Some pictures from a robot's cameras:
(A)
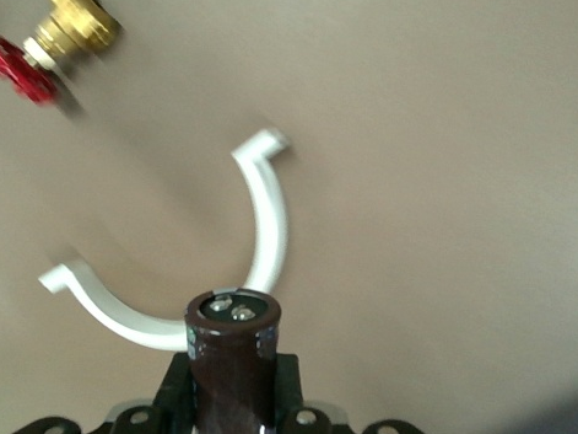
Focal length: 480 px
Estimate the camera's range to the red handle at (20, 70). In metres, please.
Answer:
0.280 meters.
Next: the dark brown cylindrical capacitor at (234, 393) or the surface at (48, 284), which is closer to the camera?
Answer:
The dark brown cylindrical capacitor at (234, 393).
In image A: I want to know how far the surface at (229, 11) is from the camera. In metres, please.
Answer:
0.285 meters.
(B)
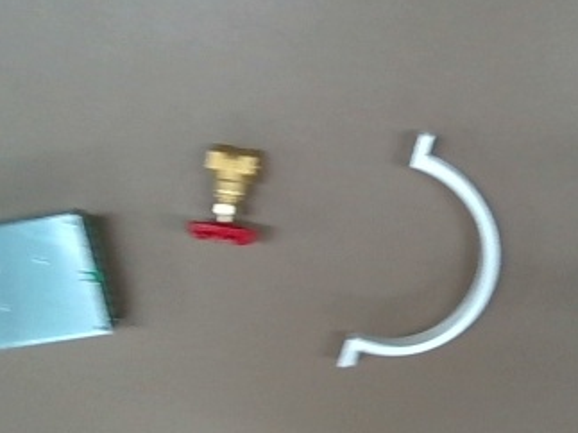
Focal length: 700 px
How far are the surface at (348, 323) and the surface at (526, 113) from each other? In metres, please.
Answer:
0.222 meters.
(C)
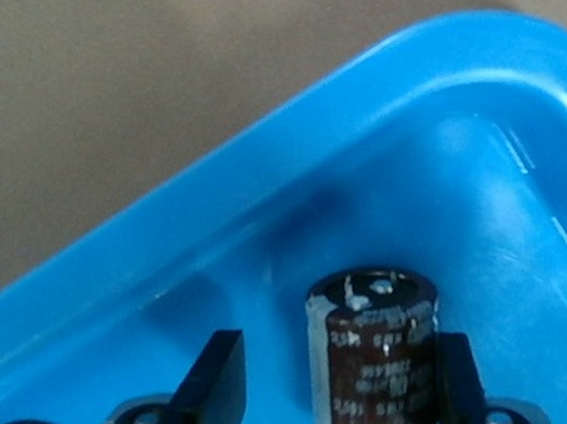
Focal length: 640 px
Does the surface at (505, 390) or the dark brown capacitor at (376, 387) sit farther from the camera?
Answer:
The surface at (505, 390).
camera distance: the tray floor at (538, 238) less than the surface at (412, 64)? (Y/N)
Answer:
N.
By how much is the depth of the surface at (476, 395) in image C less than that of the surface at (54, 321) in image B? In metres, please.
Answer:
0.443 meters.
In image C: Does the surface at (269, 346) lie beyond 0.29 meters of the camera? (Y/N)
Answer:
N.
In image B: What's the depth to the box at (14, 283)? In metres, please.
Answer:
0.569 meters.
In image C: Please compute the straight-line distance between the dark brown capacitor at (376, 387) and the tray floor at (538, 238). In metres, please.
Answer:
0.056 meters.
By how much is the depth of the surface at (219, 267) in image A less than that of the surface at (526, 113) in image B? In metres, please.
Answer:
0.196 meters.
